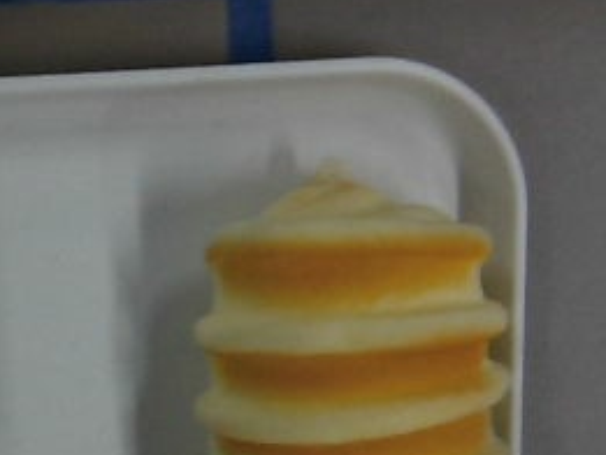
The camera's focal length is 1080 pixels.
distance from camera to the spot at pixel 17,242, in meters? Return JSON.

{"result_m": 0.231}

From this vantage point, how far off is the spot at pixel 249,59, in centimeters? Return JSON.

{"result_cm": 23.9}

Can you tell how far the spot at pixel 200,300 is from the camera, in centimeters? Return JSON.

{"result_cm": 24.2}

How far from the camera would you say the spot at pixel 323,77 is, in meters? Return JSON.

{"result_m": 0.233}

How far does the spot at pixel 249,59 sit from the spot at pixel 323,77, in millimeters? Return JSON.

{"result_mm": 18}

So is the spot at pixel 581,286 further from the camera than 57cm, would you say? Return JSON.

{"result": false}

